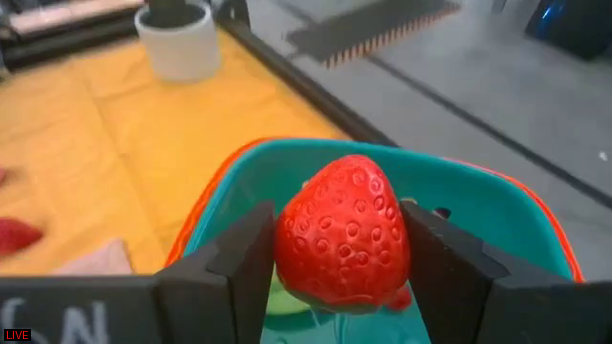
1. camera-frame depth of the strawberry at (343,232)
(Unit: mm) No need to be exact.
88 mm.
